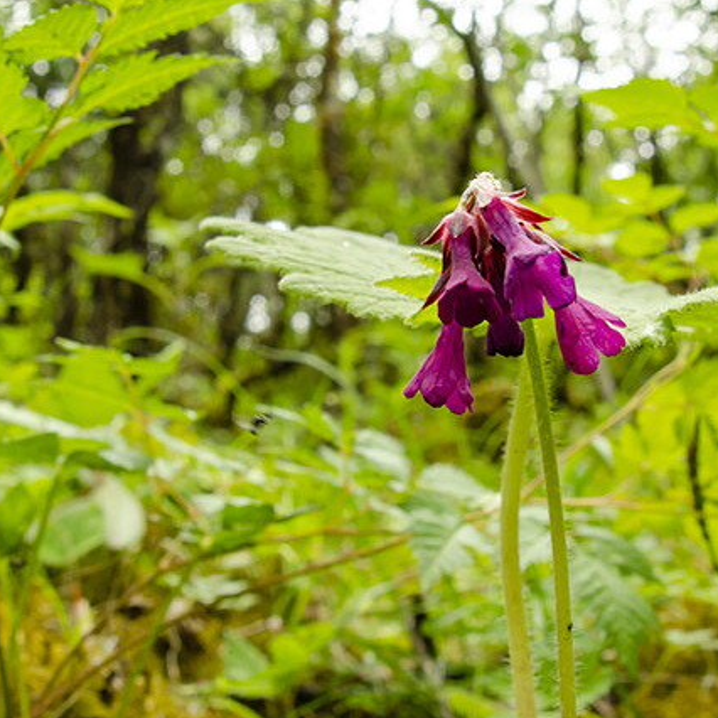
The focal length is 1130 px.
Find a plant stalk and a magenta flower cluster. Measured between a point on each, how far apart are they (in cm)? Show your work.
Plant stalk: pixel (557, 568), depth ≈ 22.4 cm
Magenta flower cluster: pixel (504, 294), depth ≈ 20.9 cm
Gap across the image ≈ 5.4 cm
Depth gap = 22.4 - 20.9 = 1.5 cm
Distance = √(gap across the image² + depth gap²) = √(5.4² + 1.5²) = 5.6 cm
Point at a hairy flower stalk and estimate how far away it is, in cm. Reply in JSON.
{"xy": [585, 331], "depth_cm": 22.2}
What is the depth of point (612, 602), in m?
0.311
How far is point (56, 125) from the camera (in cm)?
27.4
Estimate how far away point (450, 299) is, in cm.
21.1
